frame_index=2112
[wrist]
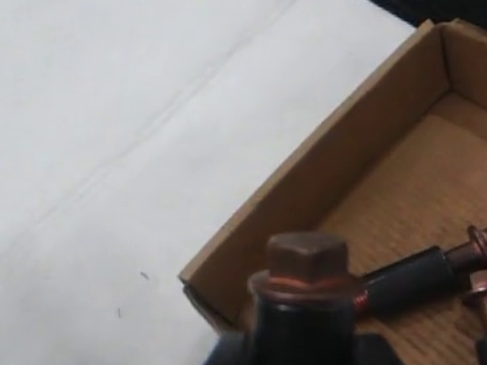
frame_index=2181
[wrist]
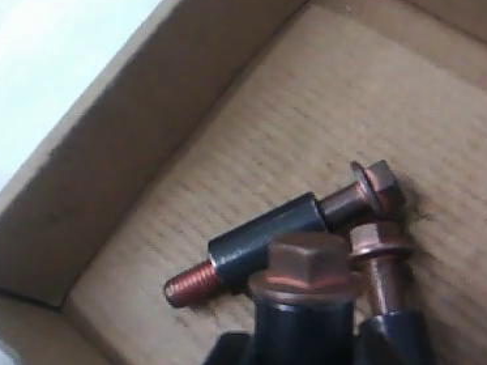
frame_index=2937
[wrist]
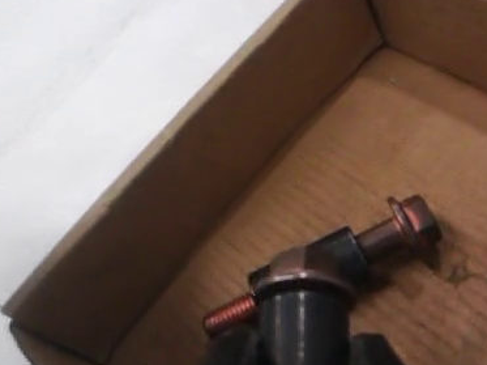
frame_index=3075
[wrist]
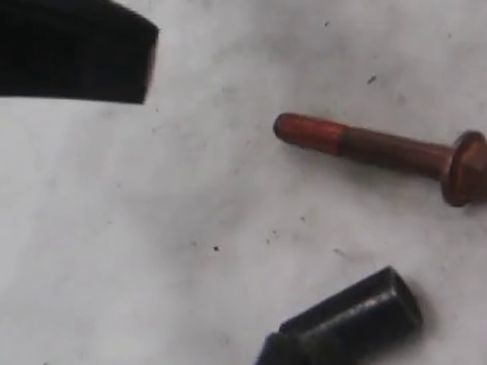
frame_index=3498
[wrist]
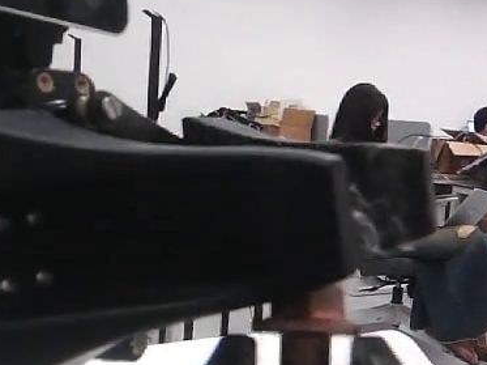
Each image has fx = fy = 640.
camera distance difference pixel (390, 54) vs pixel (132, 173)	535.1 cm
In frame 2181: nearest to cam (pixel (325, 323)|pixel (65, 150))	pixel (325, 323)
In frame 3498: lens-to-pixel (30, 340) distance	12.3 cm
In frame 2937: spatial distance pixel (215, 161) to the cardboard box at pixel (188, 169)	1.0 cm
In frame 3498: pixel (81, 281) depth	12.2 cm
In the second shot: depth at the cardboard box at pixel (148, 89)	19.8 cm
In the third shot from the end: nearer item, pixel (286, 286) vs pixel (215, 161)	pixel (286, 286)
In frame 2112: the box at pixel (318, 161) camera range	26.4 cm
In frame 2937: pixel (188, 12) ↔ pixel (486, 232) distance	16.3 cm
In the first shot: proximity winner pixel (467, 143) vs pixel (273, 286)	pixel (273, 286)
